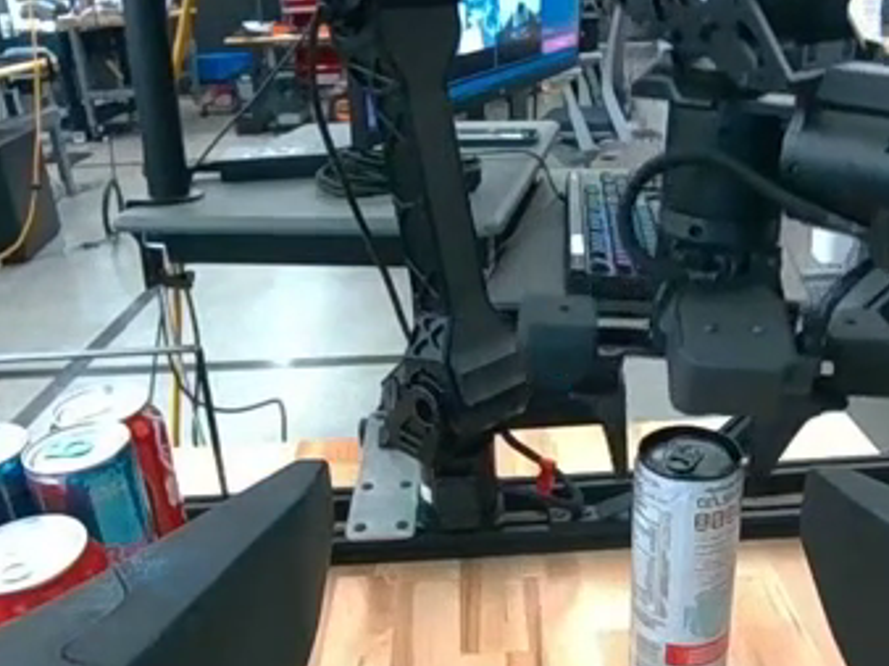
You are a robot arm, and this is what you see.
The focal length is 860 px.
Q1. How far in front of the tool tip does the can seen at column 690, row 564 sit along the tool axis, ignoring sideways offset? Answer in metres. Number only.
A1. 0.283

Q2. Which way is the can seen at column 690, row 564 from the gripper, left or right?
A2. right

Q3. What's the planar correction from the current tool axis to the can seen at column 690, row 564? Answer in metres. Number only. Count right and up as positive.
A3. 0.092, -0.201

